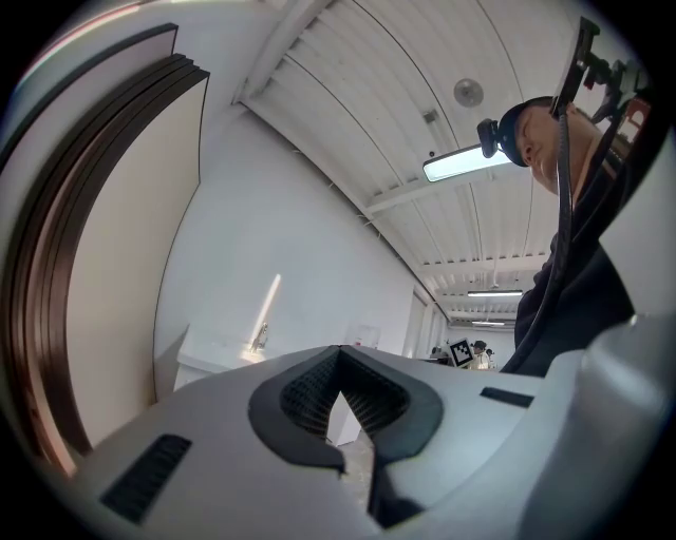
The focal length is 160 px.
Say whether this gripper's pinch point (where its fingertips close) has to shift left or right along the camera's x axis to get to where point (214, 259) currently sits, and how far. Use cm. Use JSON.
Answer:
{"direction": "left", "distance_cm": 95.3}

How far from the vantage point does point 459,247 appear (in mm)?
2346

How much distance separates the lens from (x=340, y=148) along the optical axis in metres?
1.56

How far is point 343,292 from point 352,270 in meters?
0.32

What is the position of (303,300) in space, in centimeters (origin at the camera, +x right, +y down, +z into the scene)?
(-35.1, 30.4, 155.4)

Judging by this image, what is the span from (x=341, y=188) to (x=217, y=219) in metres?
1.42

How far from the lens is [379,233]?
2.61 meters

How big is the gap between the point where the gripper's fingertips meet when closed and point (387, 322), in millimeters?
2733

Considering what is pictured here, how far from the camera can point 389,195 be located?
72.80 inches

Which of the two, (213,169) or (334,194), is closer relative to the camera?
(213,169)

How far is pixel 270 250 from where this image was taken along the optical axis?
136.4cm

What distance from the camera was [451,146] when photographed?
1120mm

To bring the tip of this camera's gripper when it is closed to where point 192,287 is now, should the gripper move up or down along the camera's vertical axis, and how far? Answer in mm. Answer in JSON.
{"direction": "down", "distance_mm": 75}

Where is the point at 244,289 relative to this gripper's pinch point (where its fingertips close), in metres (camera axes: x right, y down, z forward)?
(-0.774, 0.108, 1.073)

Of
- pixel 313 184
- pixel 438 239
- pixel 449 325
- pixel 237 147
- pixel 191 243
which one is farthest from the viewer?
pixel 449 325

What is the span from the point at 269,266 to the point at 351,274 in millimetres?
1052

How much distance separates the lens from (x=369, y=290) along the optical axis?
229.5 centimetres

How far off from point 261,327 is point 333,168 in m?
1.84

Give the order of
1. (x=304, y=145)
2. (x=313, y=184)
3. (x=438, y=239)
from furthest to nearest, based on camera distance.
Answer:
(x=438, y=239)
(x=313, y=184)
(x=304, y=145)

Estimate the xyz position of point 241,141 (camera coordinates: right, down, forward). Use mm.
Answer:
(-944, -1244, 1154)

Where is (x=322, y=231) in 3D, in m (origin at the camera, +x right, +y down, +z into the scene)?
(-0.185, -0.438, 1.789)

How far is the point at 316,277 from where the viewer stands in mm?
1682

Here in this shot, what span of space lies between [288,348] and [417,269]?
2926mm

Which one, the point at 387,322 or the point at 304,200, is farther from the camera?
the point at 387,322

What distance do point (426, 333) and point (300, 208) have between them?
449.1 centimetres

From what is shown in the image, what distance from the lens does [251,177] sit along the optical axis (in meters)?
1.25

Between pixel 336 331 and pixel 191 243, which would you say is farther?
pixel 336 331
